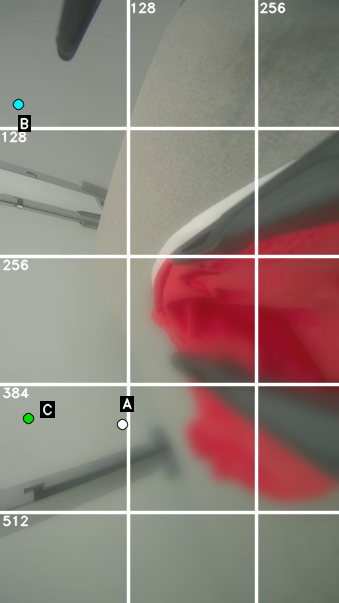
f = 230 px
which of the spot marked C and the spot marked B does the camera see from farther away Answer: the spot marked B
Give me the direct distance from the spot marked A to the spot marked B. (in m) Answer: roughly 0.969 m
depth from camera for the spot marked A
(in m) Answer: roughly 0.542 m
